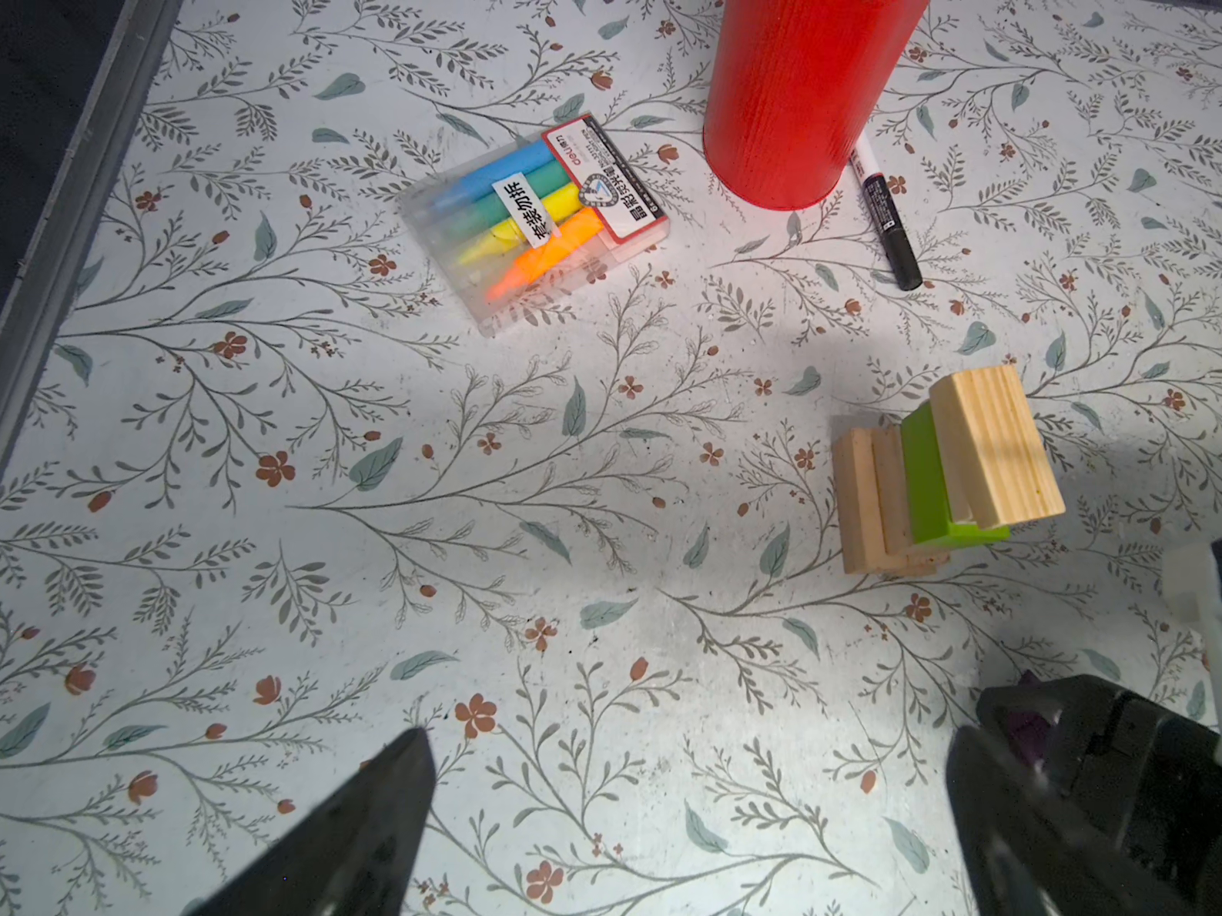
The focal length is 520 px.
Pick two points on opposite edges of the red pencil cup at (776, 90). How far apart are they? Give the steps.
Actual size ~ 9.9 cm
Edges: (712, 79), (872, 108)
Size in pixels = sqrt((872 - 712)**2 + (108 - 79)**2) = 163 px
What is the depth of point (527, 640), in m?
0.273
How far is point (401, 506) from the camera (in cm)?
28.3
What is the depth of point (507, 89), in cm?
36.8
